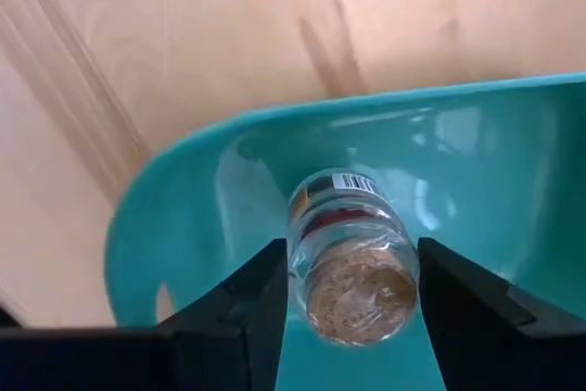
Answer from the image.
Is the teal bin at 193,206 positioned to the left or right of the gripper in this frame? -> left
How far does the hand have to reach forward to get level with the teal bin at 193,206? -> 5.2 centimeters
